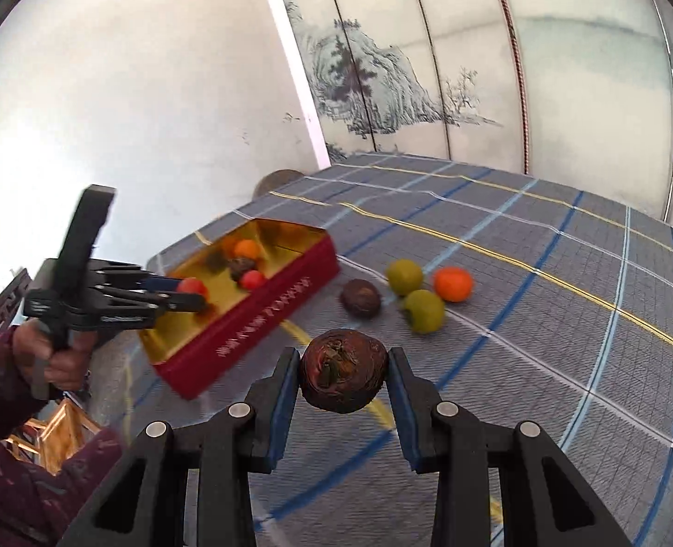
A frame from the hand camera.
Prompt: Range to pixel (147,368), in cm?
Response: approx. 28.1 centimetres

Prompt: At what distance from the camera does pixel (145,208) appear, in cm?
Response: approx. 142.8 centimetres

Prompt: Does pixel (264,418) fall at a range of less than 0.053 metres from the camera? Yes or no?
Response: no

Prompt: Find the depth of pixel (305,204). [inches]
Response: approx. 22.4 inches

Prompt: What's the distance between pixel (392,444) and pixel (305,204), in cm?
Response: approx. 48.9 centimetres

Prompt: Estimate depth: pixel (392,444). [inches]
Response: approx. 6.3 inches

